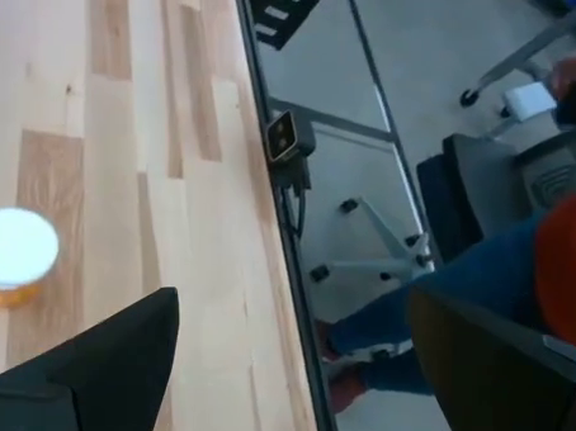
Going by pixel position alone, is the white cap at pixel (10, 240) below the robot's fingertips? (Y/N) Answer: N
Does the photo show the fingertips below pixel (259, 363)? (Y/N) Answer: N
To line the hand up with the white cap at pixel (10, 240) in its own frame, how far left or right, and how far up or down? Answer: 146 mm to the left, 27 mm down
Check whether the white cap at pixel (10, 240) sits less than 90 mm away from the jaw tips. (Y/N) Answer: N
